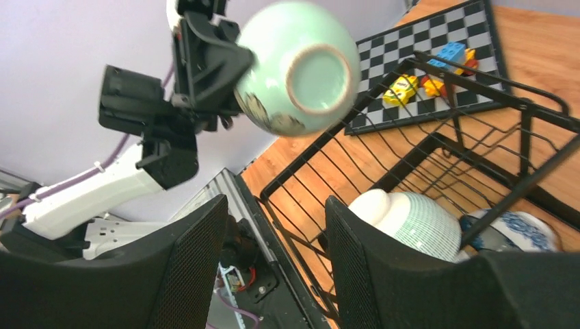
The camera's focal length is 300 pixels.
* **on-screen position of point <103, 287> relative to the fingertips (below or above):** Below.
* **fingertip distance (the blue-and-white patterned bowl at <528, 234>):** 13.0 in.
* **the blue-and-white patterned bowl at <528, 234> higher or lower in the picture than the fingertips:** Lower.
